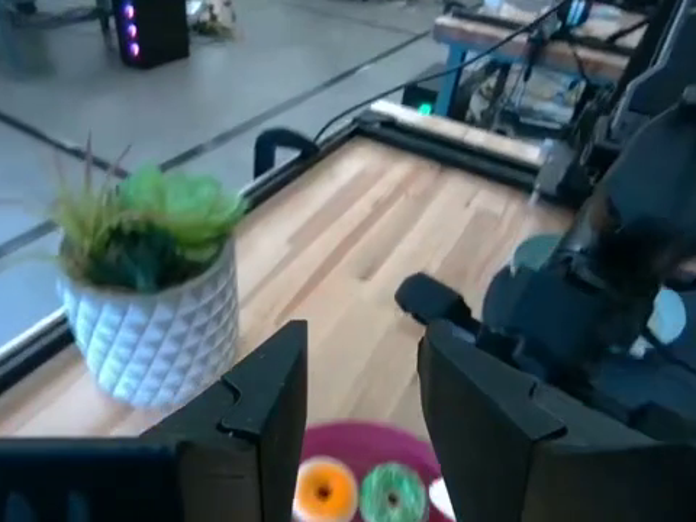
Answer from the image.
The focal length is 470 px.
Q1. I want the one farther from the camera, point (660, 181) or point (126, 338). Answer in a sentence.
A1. It's point (126, 338).

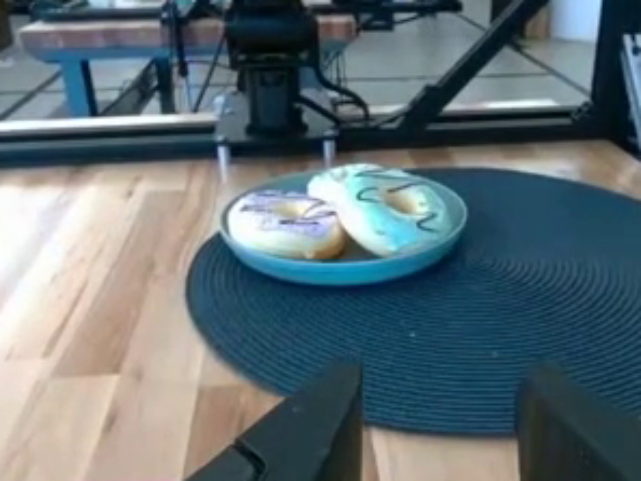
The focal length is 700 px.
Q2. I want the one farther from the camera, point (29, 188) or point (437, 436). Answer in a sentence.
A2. It's point (29, 188).

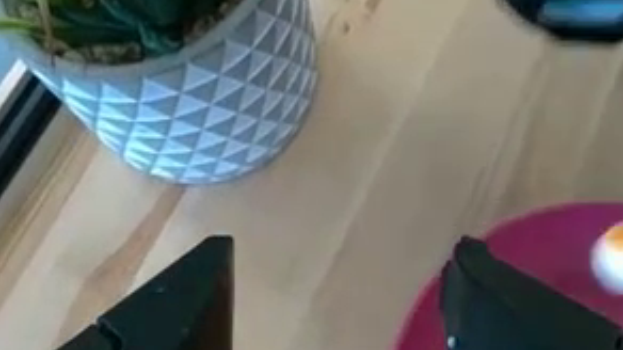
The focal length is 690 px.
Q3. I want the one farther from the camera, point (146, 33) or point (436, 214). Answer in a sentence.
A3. It's point (436, 214).

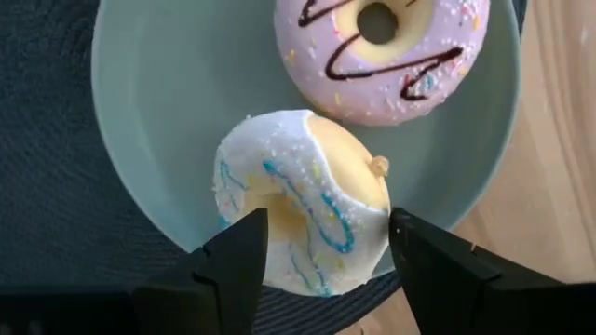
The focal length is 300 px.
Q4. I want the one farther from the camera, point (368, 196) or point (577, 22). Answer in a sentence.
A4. It's point (577, 22).

